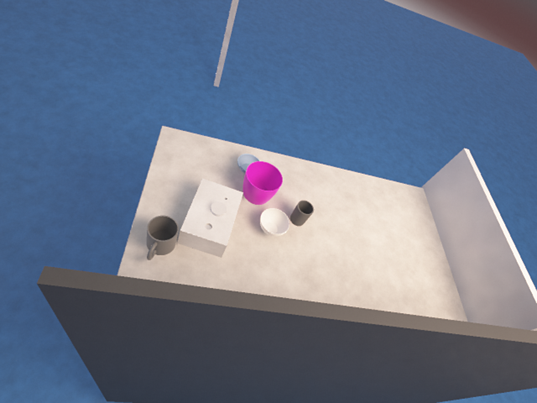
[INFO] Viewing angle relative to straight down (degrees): 40°
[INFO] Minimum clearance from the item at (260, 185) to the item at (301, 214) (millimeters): 72 mm
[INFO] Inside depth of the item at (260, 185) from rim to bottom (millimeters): 90 mm
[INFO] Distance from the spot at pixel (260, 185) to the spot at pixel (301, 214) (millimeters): 182 mm
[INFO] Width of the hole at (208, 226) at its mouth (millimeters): 20 mm
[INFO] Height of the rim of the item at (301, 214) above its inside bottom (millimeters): 67 mm
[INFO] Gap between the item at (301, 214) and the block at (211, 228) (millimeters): 170 mm
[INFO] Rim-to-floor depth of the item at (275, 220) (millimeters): 42 mm
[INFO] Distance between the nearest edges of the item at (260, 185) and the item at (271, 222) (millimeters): 32 mm
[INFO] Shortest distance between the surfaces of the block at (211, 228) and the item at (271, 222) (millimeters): 72 mm
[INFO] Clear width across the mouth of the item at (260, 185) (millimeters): 113 mm
